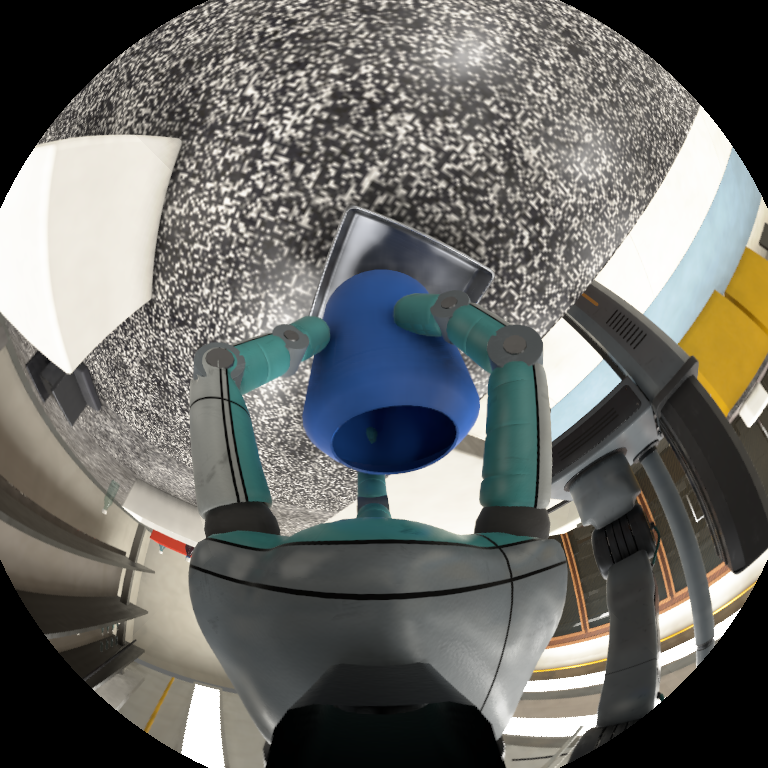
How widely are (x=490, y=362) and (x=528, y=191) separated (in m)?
0.201

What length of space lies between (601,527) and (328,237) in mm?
607

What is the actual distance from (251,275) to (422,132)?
0.632 ft

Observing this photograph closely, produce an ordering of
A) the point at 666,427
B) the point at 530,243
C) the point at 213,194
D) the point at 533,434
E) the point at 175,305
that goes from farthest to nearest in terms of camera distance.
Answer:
the point at 666,427 → the point at 175,305 → the point at 530,243 → the point at 213,194 → the point at 533,434

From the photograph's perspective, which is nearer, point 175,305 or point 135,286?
point 135,286

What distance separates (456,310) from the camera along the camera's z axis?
8.7cm

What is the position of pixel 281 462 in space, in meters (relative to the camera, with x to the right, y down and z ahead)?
(-0.181, 0.139, 0.410)

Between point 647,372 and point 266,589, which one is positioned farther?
point 647,372

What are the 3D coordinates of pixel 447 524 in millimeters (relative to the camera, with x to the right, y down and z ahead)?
(287, 634, 1004)

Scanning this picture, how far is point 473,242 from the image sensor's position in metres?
0.188

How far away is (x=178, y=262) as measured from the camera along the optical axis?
177mm

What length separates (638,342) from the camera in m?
0.287

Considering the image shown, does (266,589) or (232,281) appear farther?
(232,281)

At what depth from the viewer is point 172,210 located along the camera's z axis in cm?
14.0

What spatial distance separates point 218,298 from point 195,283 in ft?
0.107

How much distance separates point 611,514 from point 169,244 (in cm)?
74.4

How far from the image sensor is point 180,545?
2.933 ft

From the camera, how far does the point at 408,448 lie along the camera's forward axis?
0.163 m

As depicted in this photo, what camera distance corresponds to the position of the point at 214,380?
61 mm

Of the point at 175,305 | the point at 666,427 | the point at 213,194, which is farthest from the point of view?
the point at 666,427

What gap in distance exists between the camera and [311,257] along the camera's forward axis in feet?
0.639

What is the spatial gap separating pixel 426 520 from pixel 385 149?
1.105 metres

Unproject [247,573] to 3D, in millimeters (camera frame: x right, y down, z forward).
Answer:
(-22, 30, 29)
